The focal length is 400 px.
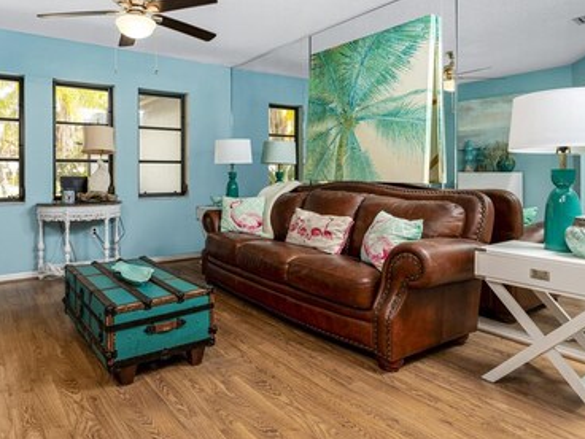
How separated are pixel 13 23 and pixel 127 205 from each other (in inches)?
90.1

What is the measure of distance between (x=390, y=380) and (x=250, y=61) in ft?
13.7

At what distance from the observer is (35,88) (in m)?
3.75

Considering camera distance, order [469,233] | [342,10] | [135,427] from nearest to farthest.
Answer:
[135,427], [469,233], [342,10]

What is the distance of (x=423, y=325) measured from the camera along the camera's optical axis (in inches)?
102

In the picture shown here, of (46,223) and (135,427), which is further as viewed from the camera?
(46,223)

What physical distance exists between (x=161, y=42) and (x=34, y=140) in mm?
1783

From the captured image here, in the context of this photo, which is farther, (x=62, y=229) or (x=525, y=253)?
(x=62, y=229)

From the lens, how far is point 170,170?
5.08 metres

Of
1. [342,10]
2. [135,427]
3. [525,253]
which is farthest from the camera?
[342,10]

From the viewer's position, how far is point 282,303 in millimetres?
3047

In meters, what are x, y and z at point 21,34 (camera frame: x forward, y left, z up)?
(3.60, 2.85, 1.95)

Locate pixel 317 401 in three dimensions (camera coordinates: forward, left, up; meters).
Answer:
(2.11, -0.09, -0.87)

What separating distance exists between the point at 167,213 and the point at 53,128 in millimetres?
1723

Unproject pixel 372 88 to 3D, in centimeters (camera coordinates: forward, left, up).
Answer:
(374, -70, 122)

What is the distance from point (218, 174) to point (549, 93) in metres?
3.98

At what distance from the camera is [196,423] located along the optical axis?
1.84 meters

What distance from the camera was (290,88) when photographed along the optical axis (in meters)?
5.48

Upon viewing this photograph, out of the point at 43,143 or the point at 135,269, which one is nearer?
the point at 135,269

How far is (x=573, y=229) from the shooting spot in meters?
2.22

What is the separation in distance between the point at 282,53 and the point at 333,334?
3.50m

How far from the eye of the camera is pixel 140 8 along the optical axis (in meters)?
2.44

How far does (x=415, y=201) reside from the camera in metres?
3.20
